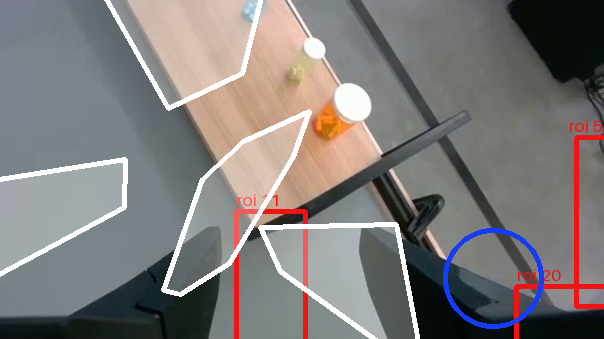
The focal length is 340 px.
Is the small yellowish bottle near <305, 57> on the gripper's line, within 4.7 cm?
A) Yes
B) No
B)
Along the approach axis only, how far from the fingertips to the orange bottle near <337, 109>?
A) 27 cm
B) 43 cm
A)
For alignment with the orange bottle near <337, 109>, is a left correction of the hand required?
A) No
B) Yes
A)
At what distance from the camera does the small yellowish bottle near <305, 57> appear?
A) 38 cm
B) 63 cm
A)
